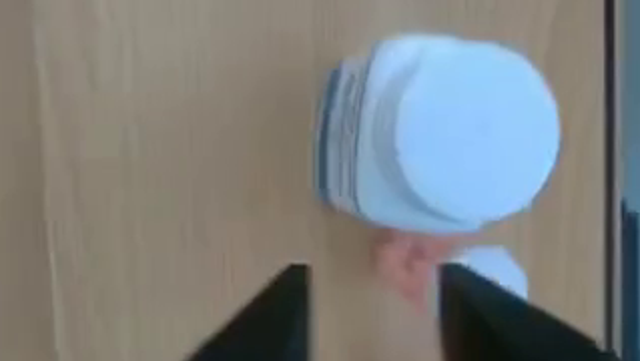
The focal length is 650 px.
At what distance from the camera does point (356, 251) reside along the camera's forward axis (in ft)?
0.725

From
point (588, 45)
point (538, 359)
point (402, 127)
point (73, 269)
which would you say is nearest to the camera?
point (538, 359)

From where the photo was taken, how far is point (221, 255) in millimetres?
211

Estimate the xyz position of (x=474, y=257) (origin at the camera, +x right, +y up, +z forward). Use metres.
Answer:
(0.041, -0.021, 0.173)

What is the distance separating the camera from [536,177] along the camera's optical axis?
0.465 feet

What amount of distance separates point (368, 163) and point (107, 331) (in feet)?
0.355

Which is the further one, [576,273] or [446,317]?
[576,273]

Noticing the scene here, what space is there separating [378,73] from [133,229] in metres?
0.098

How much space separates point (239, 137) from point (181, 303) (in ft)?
0.189

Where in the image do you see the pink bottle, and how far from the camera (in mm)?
[418,269], 218 mm

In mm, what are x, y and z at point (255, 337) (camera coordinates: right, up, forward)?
(-8, -19, 78)

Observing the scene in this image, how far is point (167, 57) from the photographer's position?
0.666 feet

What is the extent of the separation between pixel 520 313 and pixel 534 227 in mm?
155

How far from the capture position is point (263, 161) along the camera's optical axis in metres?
0.212

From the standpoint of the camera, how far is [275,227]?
0.214 meters

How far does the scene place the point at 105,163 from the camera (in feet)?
0.658

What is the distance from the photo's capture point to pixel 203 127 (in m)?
0.207

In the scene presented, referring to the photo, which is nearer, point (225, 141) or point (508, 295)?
point (508, 295)
